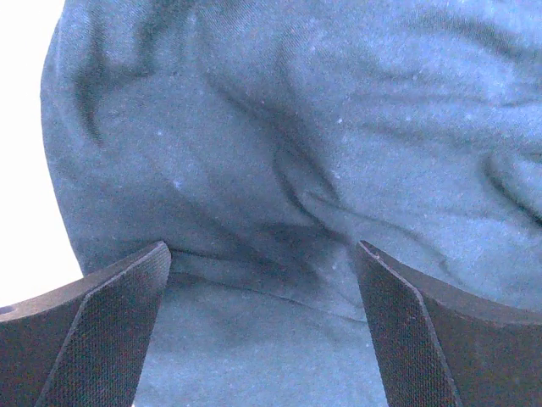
<question>To get my fingers lined up with the black t-shirt located at (339, 127), which way and how far do I move sideways? I need it in centimetres.</question>
<answer>right 3.4</answer>
<question>Quick check: fingertips to the black t-shirt located at (339, 127), along the approach axis, how far? I need it in centimetres. Digits only.</question>
<answer>3.2</answer>
